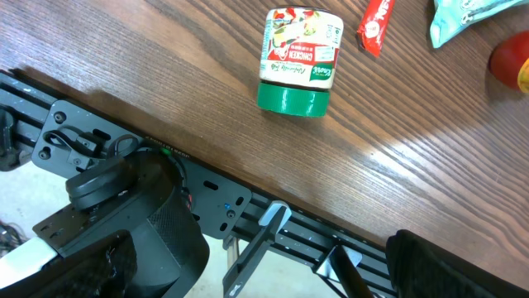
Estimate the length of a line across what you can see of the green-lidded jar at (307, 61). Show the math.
True size ~ 6.4 cm
Edge pixels: (261, 55), (335, 66)
Size in the image = sqrt((335 - 261)**2 + (66 - 55)**2) = 75 px
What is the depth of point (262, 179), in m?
0.31
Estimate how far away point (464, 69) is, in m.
0.31
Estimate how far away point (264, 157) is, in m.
0.30
